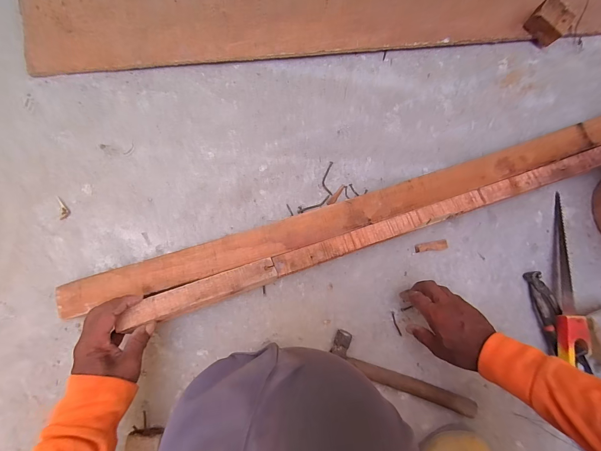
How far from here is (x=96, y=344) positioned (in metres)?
0.350

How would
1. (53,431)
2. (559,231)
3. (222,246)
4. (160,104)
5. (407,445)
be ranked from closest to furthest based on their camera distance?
1. (407,445)
2. (53,431)
3. (222,246)
4. (160,104)
5. (559,231)

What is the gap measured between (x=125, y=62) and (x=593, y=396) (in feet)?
2.671

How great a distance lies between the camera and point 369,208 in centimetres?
49.8

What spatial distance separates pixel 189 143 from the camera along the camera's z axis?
1.724 ft

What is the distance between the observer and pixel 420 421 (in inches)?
20.03

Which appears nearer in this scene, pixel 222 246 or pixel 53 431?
pixel 53 431

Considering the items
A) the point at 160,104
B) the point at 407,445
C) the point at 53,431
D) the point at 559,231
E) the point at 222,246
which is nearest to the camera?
the point at 407,445

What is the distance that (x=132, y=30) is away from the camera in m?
0.524

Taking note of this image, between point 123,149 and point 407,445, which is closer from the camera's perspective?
point 407,445

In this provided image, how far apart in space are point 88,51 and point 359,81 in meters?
0.512

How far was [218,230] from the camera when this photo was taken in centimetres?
51.3

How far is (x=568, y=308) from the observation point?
535mm

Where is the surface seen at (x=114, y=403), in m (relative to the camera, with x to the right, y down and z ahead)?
(-0.221, 0.212, 0.335)

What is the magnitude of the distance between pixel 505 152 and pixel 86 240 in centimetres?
77.4

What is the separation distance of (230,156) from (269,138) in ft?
0.269

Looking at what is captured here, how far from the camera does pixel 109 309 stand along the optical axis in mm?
378

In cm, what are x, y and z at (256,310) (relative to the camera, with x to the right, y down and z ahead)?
(-7.9, 15.2, 50.7)

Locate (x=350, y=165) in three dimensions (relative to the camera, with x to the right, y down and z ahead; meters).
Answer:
(0.100, -0.118, 0.559)

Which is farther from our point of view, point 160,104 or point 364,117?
point 364,117

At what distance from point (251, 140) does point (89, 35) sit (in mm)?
345

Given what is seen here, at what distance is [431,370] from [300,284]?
11.71 inches

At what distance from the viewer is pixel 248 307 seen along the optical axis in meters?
0.505
